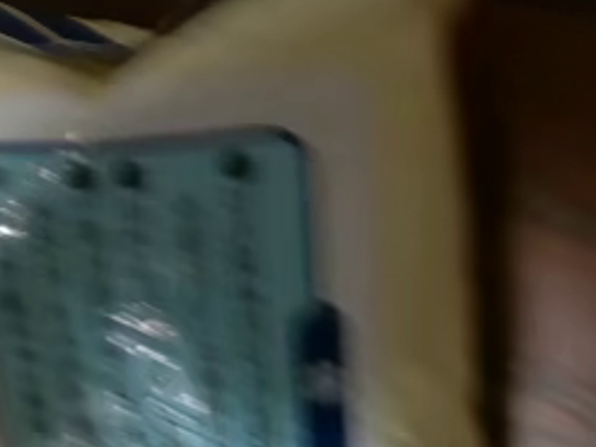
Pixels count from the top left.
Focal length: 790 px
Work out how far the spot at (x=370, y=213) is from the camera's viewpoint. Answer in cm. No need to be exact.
7
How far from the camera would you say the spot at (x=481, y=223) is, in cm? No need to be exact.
10
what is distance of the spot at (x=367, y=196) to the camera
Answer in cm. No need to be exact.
7
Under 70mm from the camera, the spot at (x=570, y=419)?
No.
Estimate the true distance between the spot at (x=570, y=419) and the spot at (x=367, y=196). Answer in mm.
51
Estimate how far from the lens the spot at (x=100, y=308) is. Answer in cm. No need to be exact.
7
